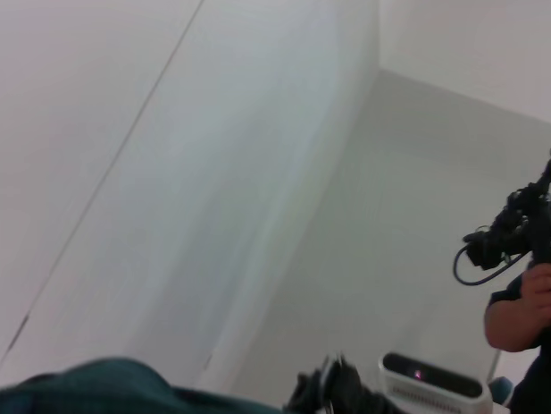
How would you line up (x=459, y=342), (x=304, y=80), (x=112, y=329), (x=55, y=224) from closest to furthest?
(x=55, y=224) < (x=112, y=329) < (x=304, y=80) < (x=459, y=342)

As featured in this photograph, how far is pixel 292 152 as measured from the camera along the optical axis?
1.211 m

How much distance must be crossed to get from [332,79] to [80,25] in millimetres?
819

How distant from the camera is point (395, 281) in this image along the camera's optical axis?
1.521m

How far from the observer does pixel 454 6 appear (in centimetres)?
151.2

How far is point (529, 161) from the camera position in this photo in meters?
1.607

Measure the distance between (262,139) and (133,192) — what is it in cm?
37.3

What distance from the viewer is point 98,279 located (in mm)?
721

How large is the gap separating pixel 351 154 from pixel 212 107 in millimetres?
879

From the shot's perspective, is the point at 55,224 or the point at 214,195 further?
the point at 214,195

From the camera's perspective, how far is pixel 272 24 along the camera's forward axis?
0.899 meters

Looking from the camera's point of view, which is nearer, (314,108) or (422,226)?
(314,108)

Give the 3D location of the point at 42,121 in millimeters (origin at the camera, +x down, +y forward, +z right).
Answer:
(-83, 532, -226)

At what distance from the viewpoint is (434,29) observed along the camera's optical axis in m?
1.578

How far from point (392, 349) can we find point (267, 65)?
88.3 cm

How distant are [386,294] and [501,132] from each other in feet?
1.980

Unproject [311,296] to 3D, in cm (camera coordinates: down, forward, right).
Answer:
(25.0, 151.8, 10.0)

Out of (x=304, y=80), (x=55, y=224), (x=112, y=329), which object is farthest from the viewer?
(x=304, y=80)

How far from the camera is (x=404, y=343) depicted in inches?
57.91

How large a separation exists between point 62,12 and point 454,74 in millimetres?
1383

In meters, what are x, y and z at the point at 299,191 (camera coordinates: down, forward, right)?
(-0.038, 1.367, 0.061)

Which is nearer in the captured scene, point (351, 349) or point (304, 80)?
point (304, 80)

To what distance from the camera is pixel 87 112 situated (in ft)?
1.917
